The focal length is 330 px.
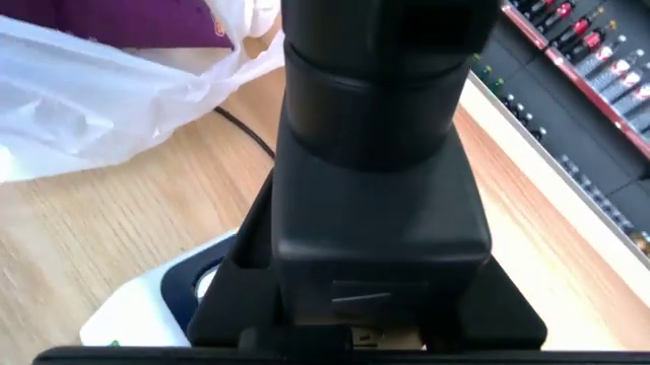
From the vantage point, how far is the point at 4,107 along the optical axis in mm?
156

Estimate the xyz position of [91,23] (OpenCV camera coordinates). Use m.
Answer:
(-0.163, -0.112, 0.230)

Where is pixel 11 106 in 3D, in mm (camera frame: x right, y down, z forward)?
(-151, -37, 158)

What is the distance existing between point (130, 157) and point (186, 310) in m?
0.136

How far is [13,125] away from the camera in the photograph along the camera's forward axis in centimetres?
16.3

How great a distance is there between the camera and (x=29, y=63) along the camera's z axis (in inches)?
6.20

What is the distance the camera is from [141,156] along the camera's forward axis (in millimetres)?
230

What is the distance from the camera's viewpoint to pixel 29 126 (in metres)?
0.169

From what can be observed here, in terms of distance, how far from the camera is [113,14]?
233 mm

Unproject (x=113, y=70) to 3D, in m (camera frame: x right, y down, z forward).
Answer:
(-0.118, -0.063, 0.183)

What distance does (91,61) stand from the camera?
6.83 inches

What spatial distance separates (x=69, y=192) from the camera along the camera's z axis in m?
0.186

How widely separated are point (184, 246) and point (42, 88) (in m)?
0.112

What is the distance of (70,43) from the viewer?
163 millimetres
